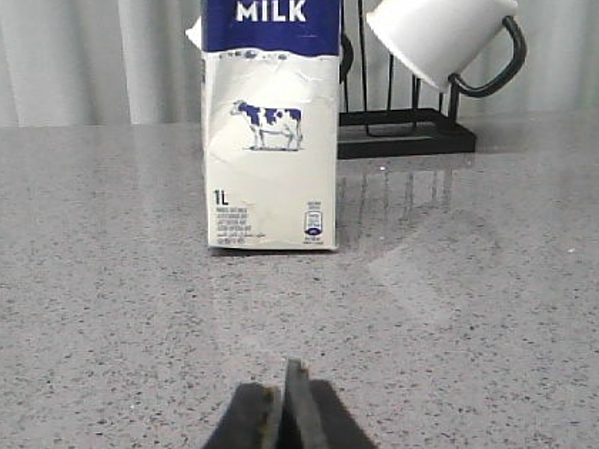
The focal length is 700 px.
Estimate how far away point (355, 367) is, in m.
0.294
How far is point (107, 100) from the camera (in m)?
0.768
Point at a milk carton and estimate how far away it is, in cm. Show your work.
Position in the image: (270, 9)
Endpoints: (203, 104), (337, 104)
Size in pixels = 337 - 203 = 134 px
Physical size ~ 7.2 cm
Distance from the camera = focal length * physical size / size in pixels = 700 * 7.2 / 134 = 37.6 cm
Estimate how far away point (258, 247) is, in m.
0.405
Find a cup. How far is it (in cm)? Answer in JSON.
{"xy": [451, 4], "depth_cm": 53.1}
